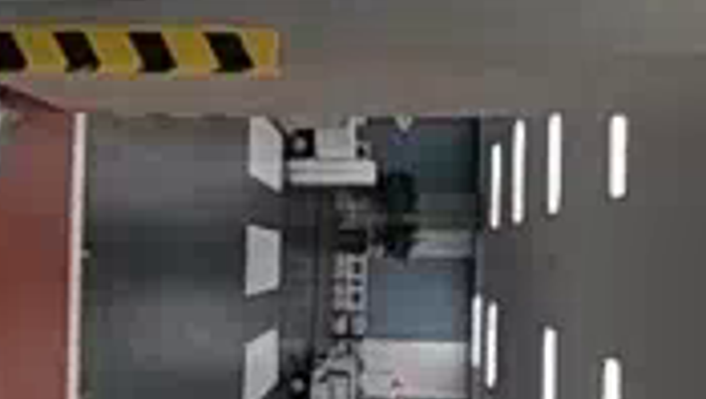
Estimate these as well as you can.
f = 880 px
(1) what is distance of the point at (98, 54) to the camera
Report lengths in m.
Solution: 2.106 m
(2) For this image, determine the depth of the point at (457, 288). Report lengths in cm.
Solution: 1144.3 cm
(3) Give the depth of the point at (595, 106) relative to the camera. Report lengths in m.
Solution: 2.635 m
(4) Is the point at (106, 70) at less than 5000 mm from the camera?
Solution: Yes
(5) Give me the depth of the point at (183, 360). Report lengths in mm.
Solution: 4732 mm
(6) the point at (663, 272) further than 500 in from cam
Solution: No
